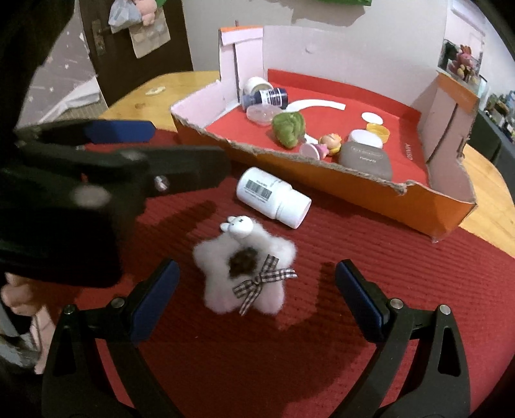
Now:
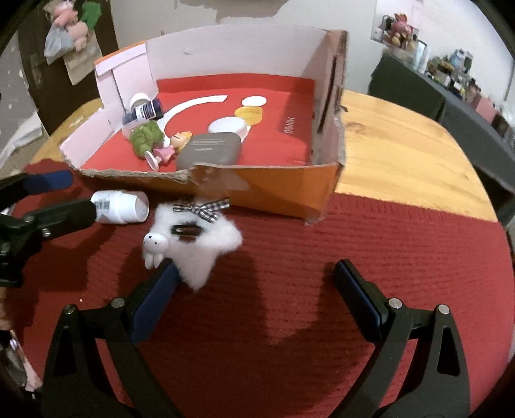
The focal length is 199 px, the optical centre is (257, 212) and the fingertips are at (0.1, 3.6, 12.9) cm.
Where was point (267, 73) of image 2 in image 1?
[380, 94]
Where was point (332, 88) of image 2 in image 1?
[448, 130]
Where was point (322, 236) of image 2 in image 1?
[440, 252]
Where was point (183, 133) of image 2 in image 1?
[335, 136]
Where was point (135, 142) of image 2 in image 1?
[283, 129]
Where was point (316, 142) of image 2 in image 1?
[429, 172]
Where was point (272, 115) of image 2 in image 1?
[393, 137]
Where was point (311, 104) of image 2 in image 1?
[417, 134]
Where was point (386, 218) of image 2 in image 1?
[471, 246]
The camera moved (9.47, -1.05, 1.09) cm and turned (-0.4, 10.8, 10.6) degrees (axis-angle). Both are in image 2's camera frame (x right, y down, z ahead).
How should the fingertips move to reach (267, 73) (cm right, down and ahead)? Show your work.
Same point in image 1: (380, 94)
Lens distortion: too large to triangulate
Depth by eye ≈ 23.0 cm
Right of the camera ≈ 1.4 cm
Down from the camera ≈ -19.5 cm
From the fingertips = (right, down, depth) - fingertips = (1.4, -19.5, 23.0) - (0.1, 3.6, 12.9) = (1.3, -23.1, 10.1) cm
If I closed now, would that point be between the fingertips? no
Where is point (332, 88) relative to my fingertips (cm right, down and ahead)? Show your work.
Same point in image 1: (448, 130)
Lens distortion: too large to triangulate
Depth by eye ≈ 14.6 cm
Right of the camera ≈ 6.8 cm
Down from the camera ≈ -11.3 cm
From the fingertips = (right, down, depth) - fingertips = (6.8, -11.3, 14.6) - (0.1, 3.6, 12.9) = (6.7, -14.9, 1.7) cm
If I closed now, would that point be between the fingertips? no
